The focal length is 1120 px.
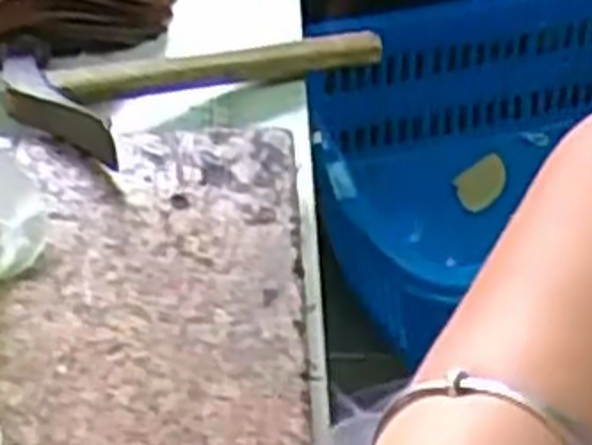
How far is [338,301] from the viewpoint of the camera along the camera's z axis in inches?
42.29

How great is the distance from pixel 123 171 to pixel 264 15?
471 millimetres

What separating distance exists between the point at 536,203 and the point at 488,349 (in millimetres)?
63

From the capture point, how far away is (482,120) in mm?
1347

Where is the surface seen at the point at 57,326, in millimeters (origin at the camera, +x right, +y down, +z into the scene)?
(-98, 43, 461)

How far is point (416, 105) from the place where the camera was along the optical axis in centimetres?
130.2

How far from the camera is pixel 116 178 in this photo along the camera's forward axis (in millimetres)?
521

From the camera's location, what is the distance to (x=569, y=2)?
1239 millimetres

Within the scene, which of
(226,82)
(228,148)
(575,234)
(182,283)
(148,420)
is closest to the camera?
(575,234)

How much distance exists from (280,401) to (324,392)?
0.048 meters

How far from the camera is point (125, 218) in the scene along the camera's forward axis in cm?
50.5

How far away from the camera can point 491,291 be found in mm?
327

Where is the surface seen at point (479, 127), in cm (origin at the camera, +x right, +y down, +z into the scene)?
(21.3, -11.2, 132.9)

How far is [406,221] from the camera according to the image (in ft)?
3.979

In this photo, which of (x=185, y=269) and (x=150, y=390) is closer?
(x=150, y=390)

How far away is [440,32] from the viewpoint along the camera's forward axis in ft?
3.990

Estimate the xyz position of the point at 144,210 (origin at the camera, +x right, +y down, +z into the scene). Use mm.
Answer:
(-69, -5, 507)

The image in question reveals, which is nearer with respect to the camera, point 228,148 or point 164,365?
point 164,365

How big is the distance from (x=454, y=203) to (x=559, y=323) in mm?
939

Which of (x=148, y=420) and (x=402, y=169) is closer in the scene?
(x=148, y=420)

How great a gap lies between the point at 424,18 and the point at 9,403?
846 millimetres

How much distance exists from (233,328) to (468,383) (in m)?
0.186

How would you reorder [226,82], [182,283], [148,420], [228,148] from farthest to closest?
[226,82], [228,148], [182,283], [148,420]
